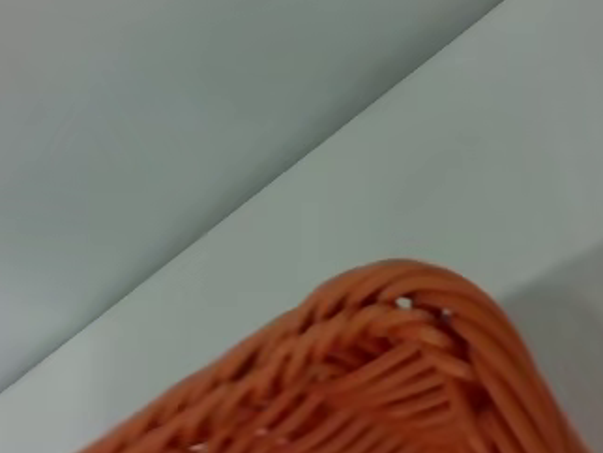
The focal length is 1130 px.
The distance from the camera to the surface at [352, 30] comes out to 0.40 meters.
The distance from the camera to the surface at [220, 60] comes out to 0.41 meters.
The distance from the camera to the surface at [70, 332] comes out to 0.59 meters.
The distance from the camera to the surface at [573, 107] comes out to 0.34 meters.
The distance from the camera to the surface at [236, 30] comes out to 0.39 meters.
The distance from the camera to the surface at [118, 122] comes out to 0.44 meters.
